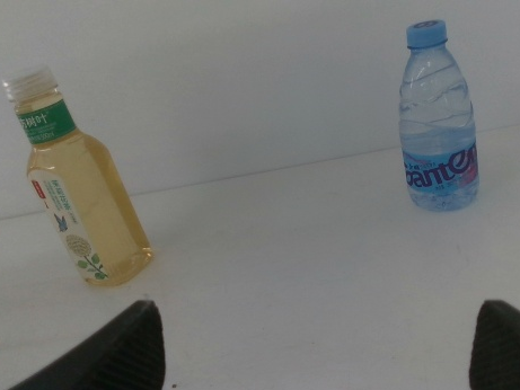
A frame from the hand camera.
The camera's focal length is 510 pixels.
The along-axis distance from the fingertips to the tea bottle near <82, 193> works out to 0.318 m.
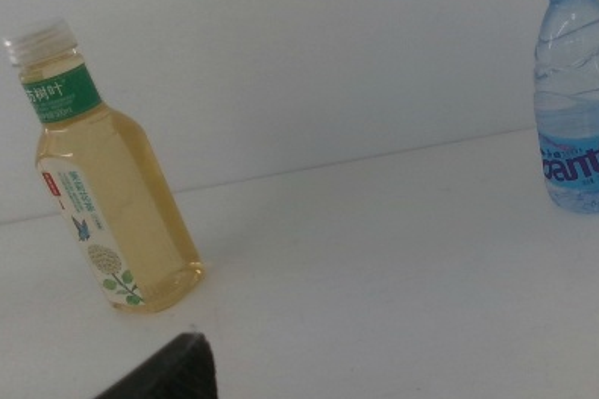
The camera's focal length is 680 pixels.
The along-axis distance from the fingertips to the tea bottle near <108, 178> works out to 0.320 m.
